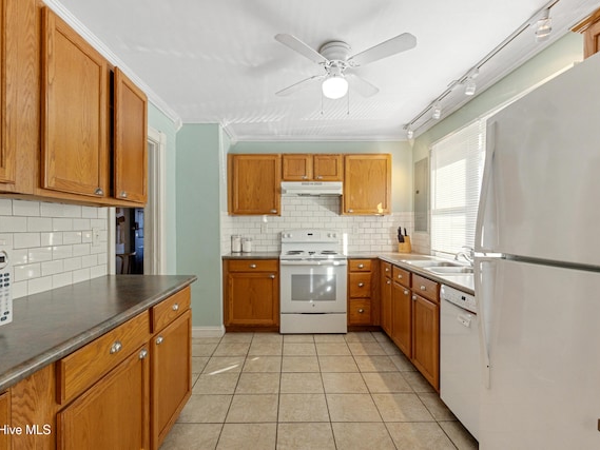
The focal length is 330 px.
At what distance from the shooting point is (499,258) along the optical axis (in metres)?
1.32

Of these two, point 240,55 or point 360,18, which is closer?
point 360,18

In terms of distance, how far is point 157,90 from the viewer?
2.93m

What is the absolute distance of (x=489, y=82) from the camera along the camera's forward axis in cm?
272

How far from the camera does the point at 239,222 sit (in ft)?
14.5

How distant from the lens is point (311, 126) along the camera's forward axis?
401 centimetres

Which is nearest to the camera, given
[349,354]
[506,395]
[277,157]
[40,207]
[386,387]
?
[506,395]

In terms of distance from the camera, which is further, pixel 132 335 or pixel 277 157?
pixel 277 157

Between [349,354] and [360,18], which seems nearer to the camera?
[360,18]

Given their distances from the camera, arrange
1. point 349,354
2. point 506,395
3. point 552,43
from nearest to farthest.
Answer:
point 506,395, point 552,43, point 349,354

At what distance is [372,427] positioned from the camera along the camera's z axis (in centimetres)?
212

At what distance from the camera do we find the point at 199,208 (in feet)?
12.3

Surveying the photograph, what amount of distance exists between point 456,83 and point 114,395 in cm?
297

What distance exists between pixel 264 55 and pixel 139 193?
130cm

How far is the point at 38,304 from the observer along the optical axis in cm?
149

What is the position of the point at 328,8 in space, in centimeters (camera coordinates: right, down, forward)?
(16, -120, 183)

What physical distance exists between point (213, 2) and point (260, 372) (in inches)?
108

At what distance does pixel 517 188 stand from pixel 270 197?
3.22 meters

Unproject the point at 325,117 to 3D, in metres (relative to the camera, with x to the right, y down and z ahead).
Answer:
(0.28, -1.20, 3.67)

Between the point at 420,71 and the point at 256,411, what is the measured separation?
111 inches

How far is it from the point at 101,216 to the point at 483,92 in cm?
324

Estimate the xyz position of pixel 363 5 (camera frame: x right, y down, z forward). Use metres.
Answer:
(0.35, -1.21, 1.82)

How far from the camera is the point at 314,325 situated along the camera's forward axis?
3848mm
